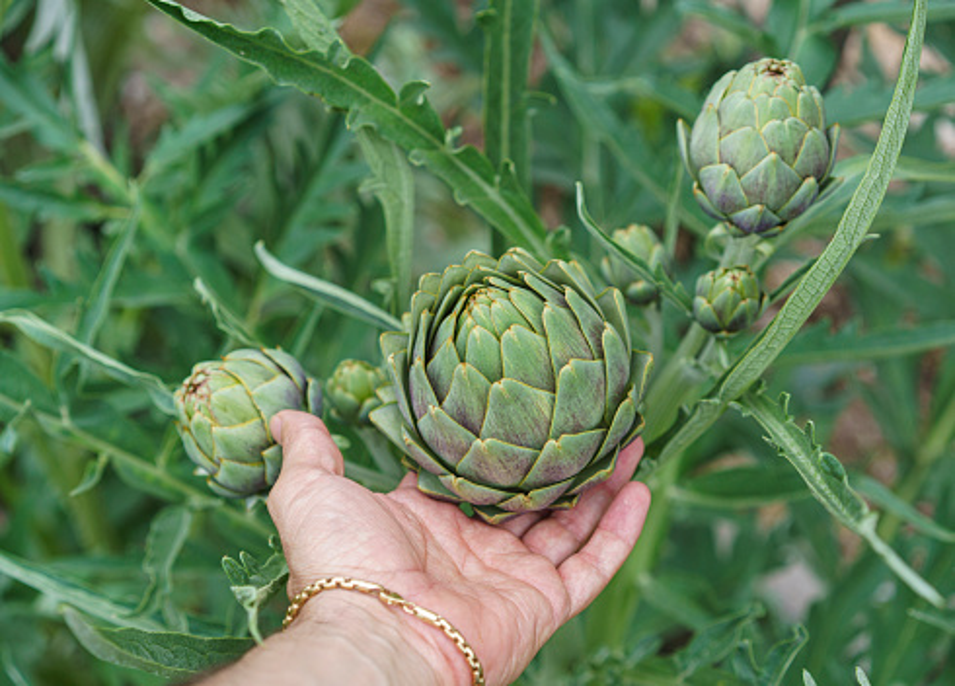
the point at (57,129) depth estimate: 0.847 m.
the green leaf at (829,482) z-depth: 0.549 m.
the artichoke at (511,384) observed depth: 0.574 m.
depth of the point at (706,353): 0.643 m.
